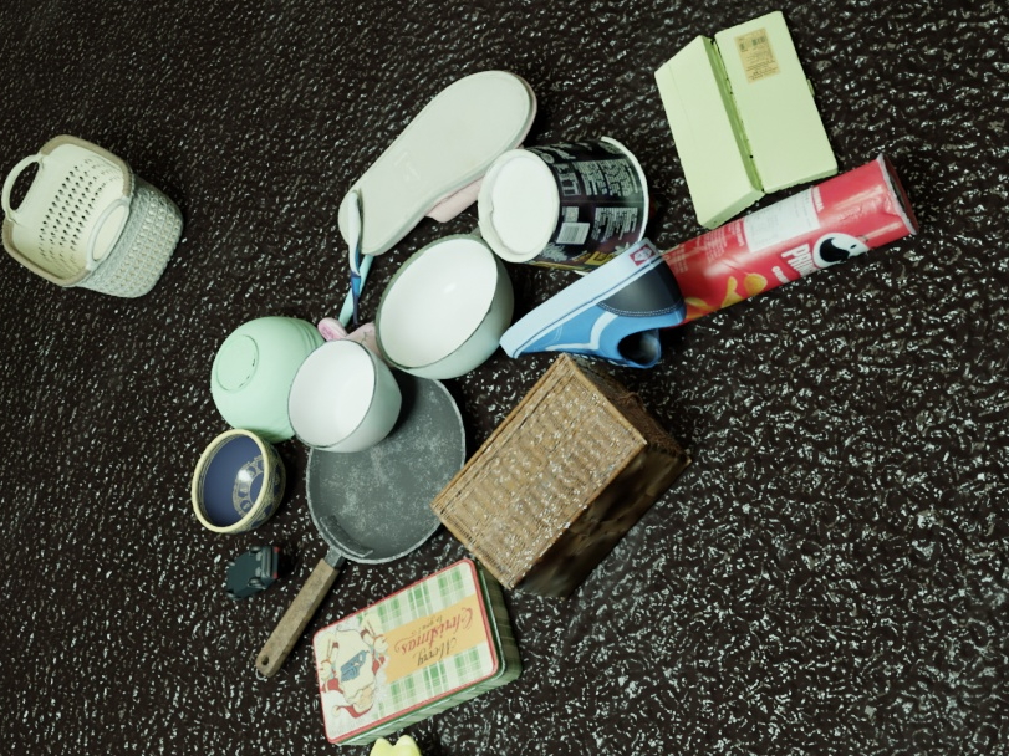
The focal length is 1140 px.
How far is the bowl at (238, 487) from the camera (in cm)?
125.7
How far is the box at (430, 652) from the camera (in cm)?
107.7
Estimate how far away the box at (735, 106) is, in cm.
106.4
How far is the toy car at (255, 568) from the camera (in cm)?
121.9
